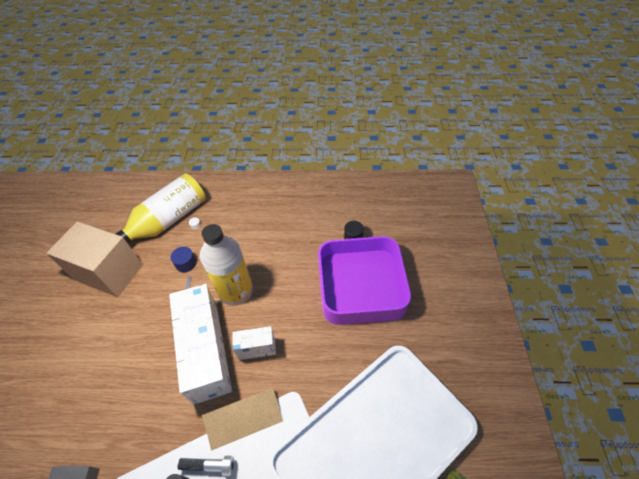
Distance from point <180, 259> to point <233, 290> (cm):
14.3
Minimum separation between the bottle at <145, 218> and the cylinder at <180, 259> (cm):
6.3
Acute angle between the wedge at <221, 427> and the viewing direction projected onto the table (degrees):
71
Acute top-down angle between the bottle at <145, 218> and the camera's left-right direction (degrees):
49
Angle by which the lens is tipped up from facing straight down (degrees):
36
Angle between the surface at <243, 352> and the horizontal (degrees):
89
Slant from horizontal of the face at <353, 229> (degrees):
0
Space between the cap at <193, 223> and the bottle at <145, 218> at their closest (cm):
1.6
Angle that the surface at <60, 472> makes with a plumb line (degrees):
90
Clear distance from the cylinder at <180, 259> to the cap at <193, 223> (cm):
6.4
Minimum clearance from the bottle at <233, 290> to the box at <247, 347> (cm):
7.2
